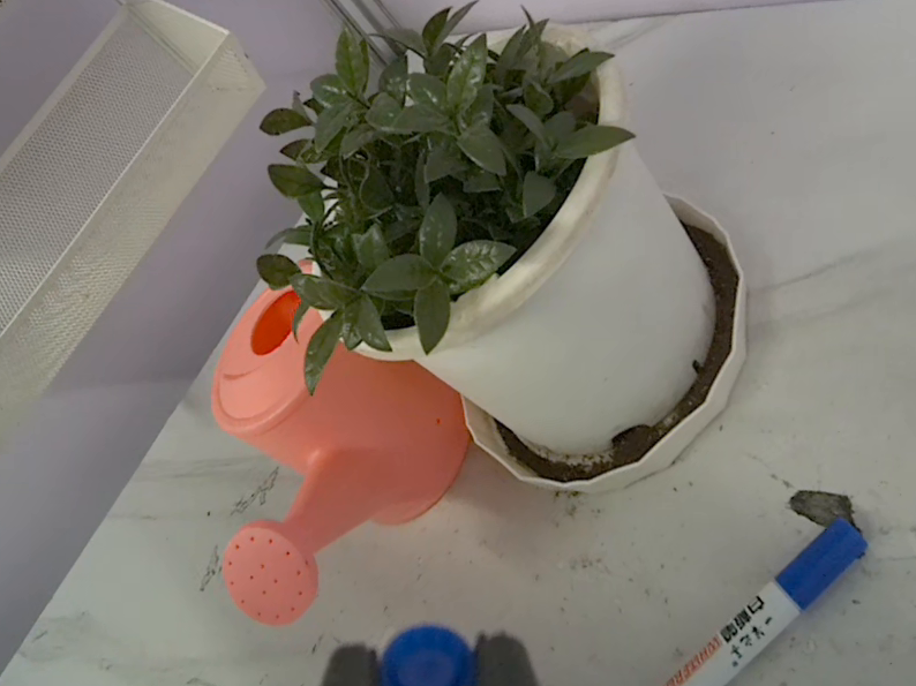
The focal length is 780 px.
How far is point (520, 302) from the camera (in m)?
0.28
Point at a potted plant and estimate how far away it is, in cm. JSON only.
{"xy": [500, 306], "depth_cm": 28.3}
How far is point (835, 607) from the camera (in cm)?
29.0
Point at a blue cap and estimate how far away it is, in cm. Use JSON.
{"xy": [839, 545], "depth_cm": 29.0}
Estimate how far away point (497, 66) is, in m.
0.34
